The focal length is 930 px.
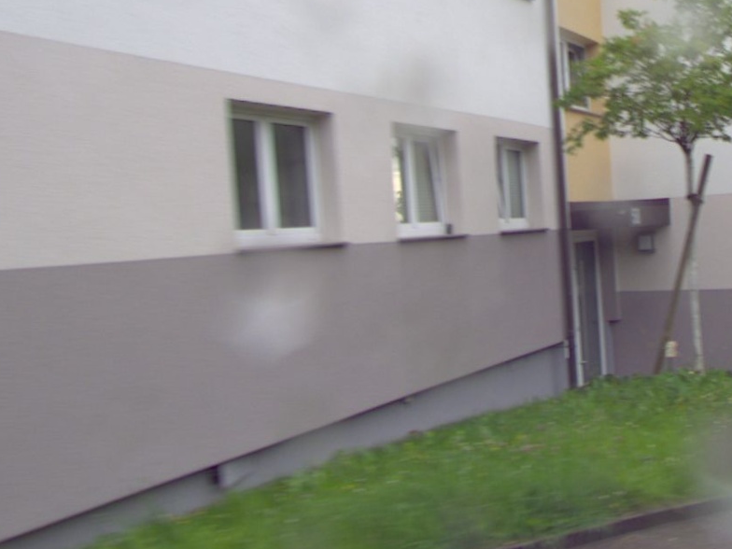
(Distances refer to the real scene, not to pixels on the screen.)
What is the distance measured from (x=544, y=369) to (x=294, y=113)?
17.4 ft

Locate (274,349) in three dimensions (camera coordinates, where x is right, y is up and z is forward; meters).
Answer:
(-0.66, -0.54, 7.17)

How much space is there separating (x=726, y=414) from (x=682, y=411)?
1.40 ft

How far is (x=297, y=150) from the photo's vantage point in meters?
8.30

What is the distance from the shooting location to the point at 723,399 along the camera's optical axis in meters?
7.81

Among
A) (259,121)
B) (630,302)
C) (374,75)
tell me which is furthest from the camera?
(630,302)

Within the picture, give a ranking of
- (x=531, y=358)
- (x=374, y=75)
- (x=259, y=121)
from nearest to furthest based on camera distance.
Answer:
1. (x=259, y=121)
2. (x=374, y=75)
3. (x=531, y=358)

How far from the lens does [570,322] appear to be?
11852 millimetres

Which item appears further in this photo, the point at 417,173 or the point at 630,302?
the point at 630,302

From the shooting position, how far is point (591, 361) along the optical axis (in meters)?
12.8

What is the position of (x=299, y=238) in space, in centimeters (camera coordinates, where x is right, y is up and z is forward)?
(-53, 28, 779)

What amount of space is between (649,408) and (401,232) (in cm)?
279

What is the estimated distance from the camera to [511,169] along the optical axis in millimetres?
11364

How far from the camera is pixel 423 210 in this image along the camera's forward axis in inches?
379

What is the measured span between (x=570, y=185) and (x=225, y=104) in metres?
6.40

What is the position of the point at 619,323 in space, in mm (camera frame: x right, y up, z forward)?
(3842, -730, 13738)

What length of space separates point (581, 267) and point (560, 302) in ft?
7.81

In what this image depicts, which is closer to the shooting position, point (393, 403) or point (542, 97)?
point (393, 403)

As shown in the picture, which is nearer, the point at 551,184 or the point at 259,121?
the point at 259,121

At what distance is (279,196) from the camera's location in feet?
25.0

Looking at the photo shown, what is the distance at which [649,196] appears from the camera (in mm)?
13262

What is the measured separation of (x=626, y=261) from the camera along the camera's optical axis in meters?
13.6

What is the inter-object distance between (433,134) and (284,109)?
2490 millimetres
